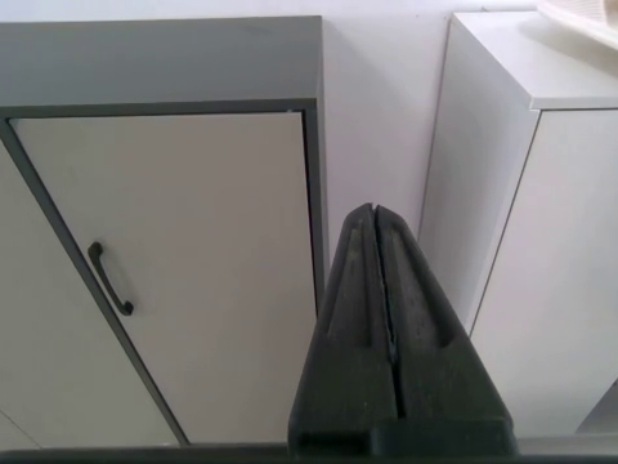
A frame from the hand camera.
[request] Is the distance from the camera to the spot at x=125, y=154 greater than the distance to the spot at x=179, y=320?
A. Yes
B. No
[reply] B
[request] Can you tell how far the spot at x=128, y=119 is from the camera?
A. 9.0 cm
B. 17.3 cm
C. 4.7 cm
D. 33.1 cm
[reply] D
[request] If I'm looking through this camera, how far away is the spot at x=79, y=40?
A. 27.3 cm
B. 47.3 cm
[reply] B
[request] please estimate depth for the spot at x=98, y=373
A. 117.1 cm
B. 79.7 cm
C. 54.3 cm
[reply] C
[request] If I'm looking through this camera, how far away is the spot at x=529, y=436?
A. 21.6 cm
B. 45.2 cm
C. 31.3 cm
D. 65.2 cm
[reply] D
